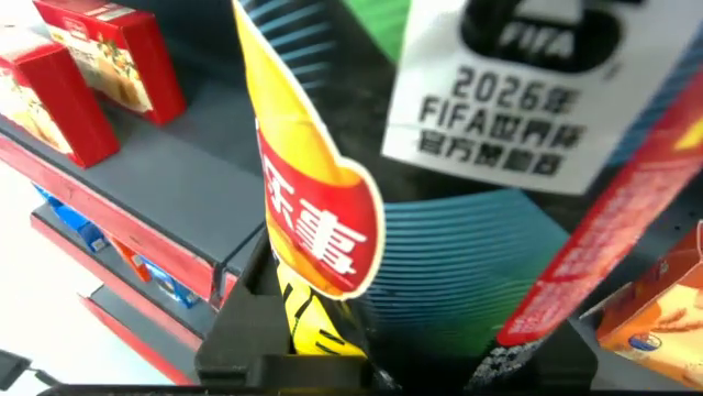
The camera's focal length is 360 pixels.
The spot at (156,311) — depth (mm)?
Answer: about 832 mm
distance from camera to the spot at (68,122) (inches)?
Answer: about 17.7 in
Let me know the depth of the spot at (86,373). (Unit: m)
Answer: about 1.199 m
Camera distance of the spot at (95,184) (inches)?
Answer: about 18.6 in
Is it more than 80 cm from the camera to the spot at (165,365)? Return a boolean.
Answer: true
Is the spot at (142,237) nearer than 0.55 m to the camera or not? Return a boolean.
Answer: true
